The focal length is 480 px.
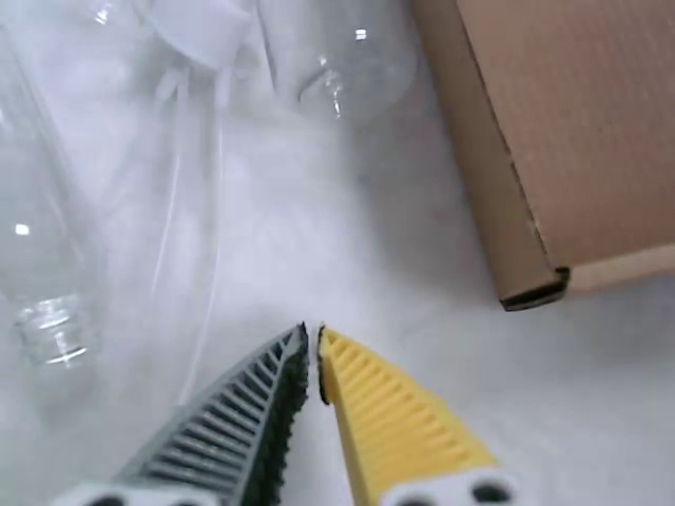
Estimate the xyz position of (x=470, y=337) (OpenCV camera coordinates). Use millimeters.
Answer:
(43, 27, 149)

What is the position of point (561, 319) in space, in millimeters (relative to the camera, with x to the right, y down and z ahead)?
(70, 21, 146)

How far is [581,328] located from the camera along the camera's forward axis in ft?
0.477

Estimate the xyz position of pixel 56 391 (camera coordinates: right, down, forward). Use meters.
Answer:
(-0.089, 0.046, 0.156)

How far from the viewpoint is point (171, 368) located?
0.155 meters

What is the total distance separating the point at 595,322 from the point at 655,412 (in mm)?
30

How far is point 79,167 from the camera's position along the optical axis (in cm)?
16.2

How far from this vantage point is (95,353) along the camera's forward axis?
0.156 m

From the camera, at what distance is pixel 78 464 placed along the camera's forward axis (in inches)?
6.03

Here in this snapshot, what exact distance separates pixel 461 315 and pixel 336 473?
6.2cm

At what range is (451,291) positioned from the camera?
151 millimetres

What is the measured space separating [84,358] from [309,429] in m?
0.077

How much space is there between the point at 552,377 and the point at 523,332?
0.62 inches

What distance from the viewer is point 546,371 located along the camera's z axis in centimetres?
14.6

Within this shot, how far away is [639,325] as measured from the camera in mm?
144

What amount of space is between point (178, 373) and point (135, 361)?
0.015 meters

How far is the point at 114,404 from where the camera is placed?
0.155 m
